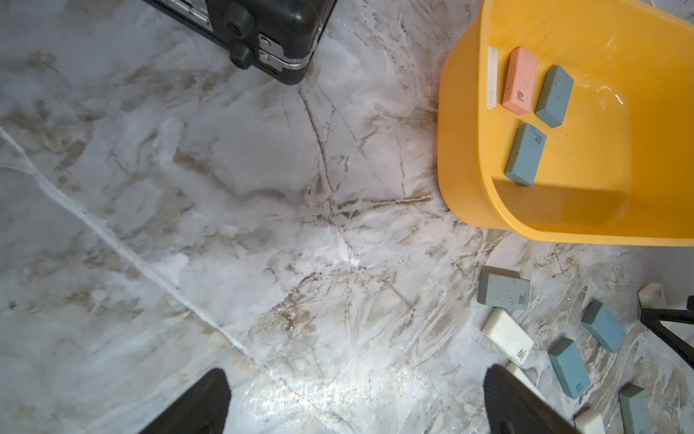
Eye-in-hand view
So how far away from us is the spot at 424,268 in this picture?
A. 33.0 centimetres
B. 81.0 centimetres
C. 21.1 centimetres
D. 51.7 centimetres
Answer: C
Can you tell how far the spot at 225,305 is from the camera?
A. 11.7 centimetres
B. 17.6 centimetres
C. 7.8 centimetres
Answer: B
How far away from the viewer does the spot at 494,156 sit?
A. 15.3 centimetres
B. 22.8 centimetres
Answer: B
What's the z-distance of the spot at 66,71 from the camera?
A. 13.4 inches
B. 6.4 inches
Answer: B
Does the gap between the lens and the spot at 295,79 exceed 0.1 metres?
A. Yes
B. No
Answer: A
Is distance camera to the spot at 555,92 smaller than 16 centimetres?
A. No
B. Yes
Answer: A
